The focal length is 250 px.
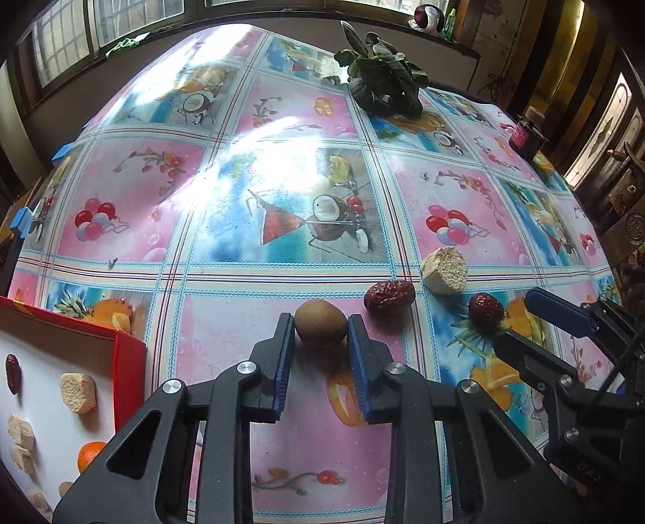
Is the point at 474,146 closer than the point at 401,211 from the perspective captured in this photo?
No

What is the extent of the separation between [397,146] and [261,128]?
0.142 metres

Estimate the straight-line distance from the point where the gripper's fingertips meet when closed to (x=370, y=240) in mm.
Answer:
68

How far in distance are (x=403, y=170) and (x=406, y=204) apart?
0.046 meters

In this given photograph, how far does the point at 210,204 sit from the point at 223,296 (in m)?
0.077

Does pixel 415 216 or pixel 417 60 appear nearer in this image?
pixel 415 216

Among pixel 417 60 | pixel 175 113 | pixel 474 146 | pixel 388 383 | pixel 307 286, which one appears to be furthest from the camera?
pixel 417 60

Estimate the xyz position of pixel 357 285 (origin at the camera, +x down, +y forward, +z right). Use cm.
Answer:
(1.3, 14.5, 2.2)

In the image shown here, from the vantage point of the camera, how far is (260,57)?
257 mm

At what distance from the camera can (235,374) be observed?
2.87 inches

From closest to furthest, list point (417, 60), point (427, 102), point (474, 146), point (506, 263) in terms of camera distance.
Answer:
point (506, 263)
point (474, 146)
point (427, 102)
point (417, 60)

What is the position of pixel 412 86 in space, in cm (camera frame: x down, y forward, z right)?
(-24.0, 25.5, 12.6)

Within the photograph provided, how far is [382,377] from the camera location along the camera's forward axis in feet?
0.249

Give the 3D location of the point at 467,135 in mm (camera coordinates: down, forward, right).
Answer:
(-186, 279, 214)

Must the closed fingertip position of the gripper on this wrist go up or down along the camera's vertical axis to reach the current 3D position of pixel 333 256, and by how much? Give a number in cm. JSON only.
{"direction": "up", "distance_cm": 3.9}

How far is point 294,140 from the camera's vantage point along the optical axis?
21.5cm

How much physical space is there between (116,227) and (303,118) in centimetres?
21.6

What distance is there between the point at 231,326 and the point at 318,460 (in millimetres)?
85

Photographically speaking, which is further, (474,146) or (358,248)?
(474,146)

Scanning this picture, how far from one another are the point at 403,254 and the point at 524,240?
5.86 inches

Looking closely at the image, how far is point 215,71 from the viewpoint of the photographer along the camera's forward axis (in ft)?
0.722

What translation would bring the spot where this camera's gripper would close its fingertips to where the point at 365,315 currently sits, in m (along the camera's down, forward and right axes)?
(-0.006, 0.005, 0.026)

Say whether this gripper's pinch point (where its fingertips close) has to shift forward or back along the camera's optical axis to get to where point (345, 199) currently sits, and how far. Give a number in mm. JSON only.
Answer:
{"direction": "forward", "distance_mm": 49}

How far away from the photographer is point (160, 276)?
137 millimetres

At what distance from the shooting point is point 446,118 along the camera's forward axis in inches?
11.69

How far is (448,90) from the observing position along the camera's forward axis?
0.398 m

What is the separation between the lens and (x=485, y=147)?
27.1cm
